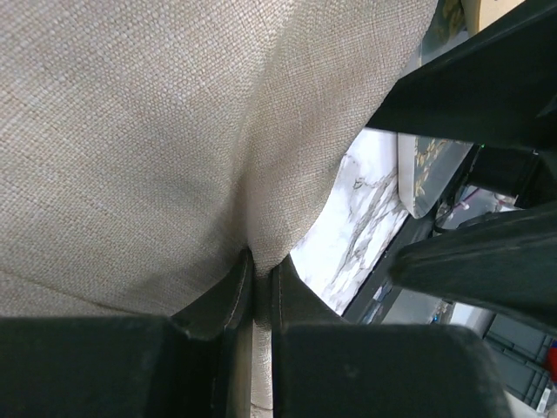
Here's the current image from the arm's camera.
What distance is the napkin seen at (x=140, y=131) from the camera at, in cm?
The depth is 9.1 cm.
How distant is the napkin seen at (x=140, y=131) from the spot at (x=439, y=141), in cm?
29.1 cm or so.
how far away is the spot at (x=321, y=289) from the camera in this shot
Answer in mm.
Roughly 248 mm from the viewpoint.
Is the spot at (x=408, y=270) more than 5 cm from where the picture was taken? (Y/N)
Y
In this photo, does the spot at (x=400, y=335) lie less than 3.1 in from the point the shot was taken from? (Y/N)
Y
